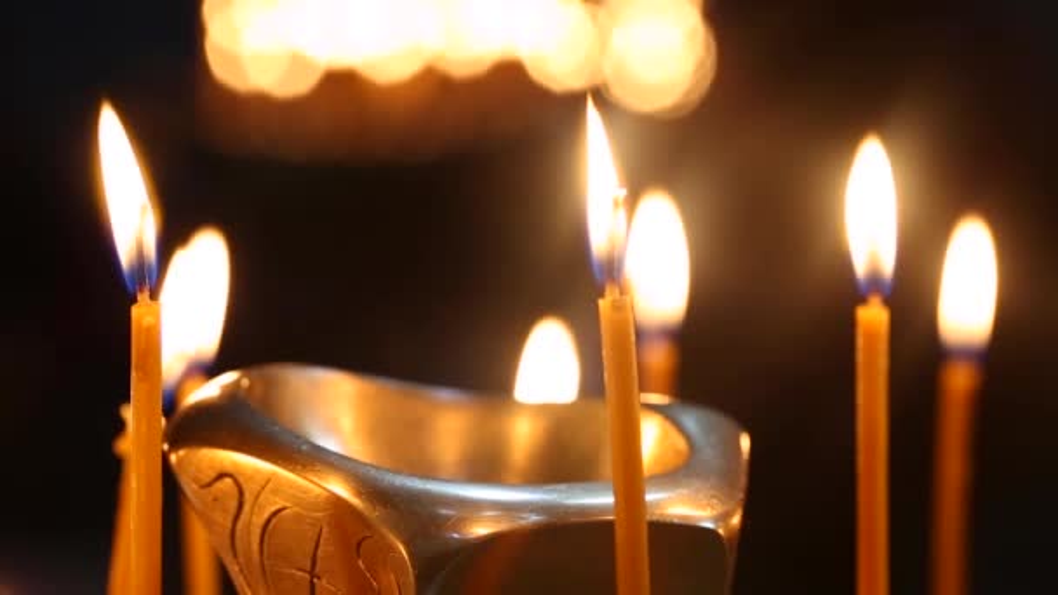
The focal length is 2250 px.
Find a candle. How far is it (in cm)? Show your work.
Location: (658, 287)
Opposite edges: (656, 190), (660, 394)
Size in pixels = sqrt((660 - 656)**2 + (394 - 190)**2) = 204 px
True size ~ 4.7 cm
Distance = focal length * true size / size in pixels = 2250 * 4.7 / 204 = 51.8 cm
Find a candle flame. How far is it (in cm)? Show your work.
Location: (127, 202)
Opposite edges: (107, 103), (145, 291)
Size in pixels = sqrt((145 - 107)**2 + (291 - 103)**2) = 192 px
True size ~ 3.1 cm
Distance = focal length * true size / size in pixels = 2250 * 3.1 / 192 = 36.3 cm
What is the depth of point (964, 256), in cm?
50.4
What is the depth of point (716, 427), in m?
0.38
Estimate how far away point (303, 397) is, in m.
0.39
